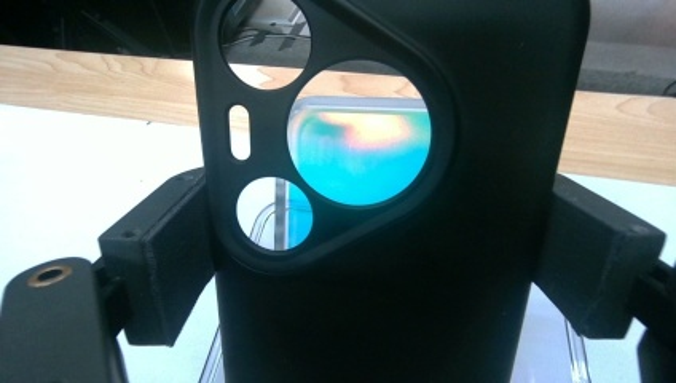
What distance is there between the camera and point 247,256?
8.7 centimetres

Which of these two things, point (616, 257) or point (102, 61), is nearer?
point (616, 257)

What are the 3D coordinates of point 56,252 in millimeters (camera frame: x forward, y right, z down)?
(206, -169, 37)

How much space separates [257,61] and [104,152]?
51.52 inches

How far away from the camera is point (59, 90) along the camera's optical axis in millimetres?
335

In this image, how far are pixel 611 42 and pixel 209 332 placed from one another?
71.62 inches

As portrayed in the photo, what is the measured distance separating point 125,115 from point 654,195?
390 mm

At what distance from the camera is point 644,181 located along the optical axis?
0.222m

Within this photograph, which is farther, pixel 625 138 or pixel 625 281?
pixel 625 138

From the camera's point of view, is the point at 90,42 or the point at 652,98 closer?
the point at 652,98

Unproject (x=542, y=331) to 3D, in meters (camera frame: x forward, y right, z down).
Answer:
(0.158, 0.094, 0.064)

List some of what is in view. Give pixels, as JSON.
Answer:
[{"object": "black phone case", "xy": [399, 240]}]

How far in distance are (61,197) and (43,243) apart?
35 mm

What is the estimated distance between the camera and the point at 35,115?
0.282 m

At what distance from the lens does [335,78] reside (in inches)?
12.10

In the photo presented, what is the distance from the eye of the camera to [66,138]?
0.264 metres

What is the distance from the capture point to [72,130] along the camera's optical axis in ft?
0.879

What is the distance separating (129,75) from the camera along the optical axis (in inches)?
13.33
